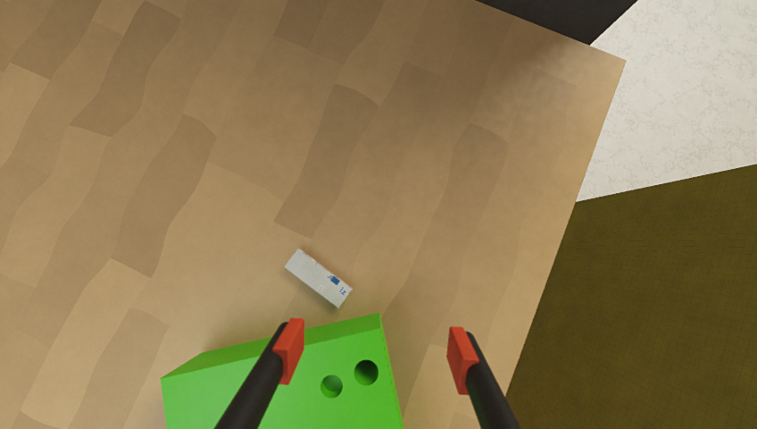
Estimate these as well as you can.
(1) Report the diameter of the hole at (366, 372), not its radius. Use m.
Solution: roughly 0.02m
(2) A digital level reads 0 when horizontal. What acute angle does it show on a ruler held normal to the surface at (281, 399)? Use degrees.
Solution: roughly 90 degrees
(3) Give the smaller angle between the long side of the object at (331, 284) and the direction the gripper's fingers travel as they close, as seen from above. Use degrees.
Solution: roughly 33 degrees
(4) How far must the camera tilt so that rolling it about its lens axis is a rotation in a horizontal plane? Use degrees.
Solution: roughly 6 degrees
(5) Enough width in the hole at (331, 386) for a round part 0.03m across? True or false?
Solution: false
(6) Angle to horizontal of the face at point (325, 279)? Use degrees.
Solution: roughly 0 degrees
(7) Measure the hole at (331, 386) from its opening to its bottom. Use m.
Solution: roughly 0.01m
